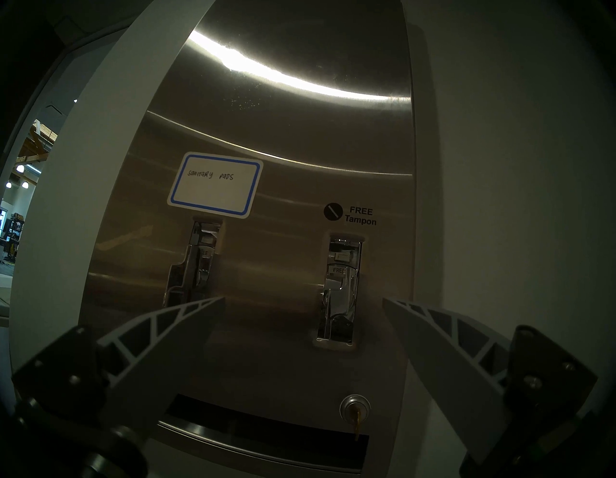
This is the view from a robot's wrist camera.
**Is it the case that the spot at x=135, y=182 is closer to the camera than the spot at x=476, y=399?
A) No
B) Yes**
A) No

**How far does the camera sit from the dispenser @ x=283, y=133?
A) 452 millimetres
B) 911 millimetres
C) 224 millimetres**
C) 224 millimetres

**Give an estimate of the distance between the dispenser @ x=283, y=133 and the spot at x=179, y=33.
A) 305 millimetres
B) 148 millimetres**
A) 305 millimetres

